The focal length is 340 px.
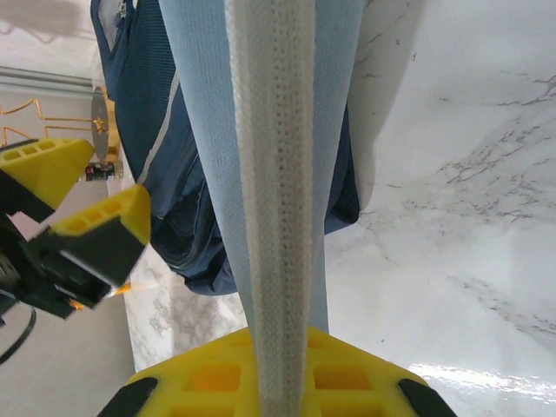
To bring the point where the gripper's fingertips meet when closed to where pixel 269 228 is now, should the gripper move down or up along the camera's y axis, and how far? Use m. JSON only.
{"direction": "up", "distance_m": 0.033}

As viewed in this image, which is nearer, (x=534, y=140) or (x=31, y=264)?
(x=534, y=140)

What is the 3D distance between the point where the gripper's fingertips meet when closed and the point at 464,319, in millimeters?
133

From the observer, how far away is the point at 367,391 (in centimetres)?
6.0

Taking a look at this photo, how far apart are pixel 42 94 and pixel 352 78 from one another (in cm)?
86.6

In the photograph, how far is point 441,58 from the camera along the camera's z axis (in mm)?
178

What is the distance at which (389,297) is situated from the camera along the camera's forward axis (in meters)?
0.22

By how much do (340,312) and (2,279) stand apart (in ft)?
0.70

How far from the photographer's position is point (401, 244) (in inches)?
8.11

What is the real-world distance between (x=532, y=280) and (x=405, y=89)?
118mm

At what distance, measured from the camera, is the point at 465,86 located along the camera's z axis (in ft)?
0.56

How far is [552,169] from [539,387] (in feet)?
0.33

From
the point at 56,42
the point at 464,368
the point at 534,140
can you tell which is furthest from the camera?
the point at 56,42

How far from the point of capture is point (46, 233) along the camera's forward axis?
0.662ft

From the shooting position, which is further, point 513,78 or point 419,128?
point 419,128

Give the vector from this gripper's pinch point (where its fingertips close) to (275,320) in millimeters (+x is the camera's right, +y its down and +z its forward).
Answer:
(-1, -17, -34)

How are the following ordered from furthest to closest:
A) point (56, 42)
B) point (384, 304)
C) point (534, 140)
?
1. point (56, 42)
2. point (384, 304)
3. point (534, 140)

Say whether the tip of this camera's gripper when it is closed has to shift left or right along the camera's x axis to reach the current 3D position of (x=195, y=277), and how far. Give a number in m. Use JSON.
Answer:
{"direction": "left", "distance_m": 0.072}

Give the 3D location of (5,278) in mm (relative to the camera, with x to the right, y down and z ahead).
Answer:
(-159, 39, 198)

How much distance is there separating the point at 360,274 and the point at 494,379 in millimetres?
92

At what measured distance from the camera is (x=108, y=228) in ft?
0.69

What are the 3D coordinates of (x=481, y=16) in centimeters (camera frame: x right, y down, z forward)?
(9.7, -9.3, 16.2)

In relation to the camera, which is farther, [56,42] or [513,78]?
[56,42]

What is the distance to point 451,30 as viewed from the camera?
0.17m

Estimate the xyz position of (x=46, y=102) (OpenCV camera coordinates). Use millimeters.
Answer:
(-553, -259, 809)

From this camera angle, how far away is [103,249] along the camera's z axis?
0.695 ft

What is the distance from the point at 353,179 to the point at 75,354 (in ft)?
2.56
